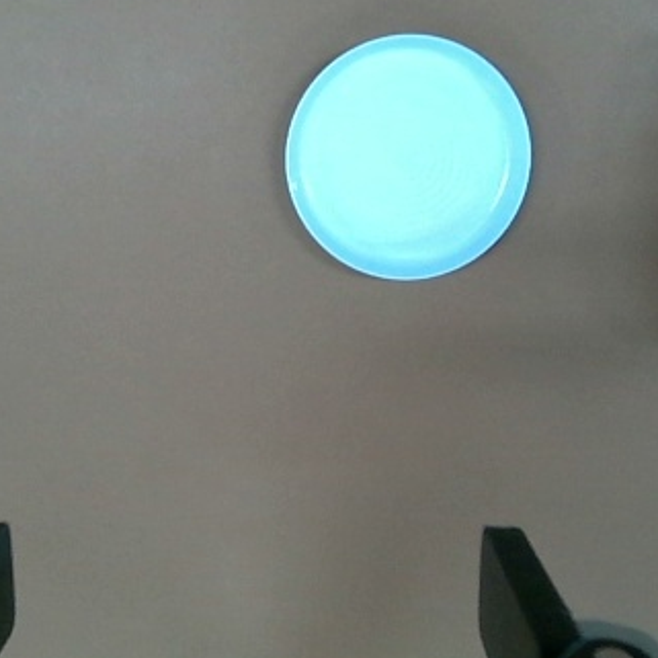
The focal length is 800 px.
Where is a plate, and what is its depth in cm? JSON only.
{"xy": [408, 134], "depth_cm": 60.7}
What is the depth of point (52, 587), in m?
0.694
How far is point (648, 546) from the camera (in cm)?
66.4
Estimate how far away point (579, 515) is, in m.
0.662
